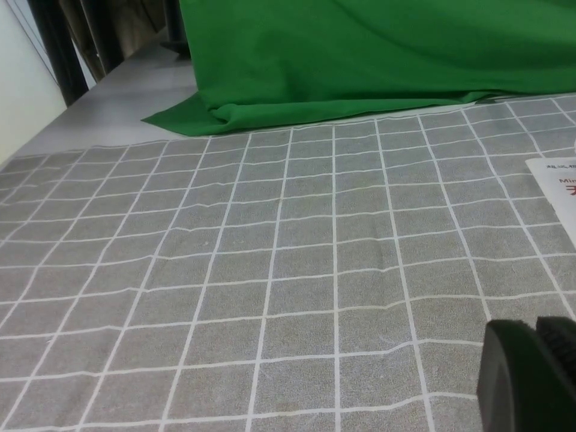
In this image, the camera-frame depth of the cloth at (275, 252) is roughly four hundred fifty-three millimetres.
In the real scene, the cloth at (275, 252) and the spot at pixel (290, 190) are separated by one hundred two millimetres, point to point.
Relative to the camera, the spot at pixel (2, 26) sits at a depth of one thousand three hundred sixty-nine millimetres.
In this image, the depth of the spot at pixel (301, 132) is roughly six hundred fifty millimetres.
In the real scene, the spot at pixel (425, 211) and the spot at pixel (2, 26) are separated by one thousand two hundred ninety-five millimetres, point to point.
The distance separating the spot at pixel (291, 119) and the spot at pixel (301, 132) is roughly forty millimetres.
